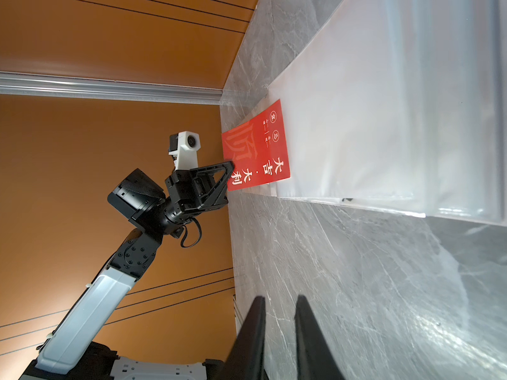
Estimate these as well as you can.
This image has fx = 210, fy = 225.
the red card at column 254, row 147 offset from fingertips along pointing direction:
9.5 inches
L/R of the red card at column 254, row 147 w.r.t. gripper:
left
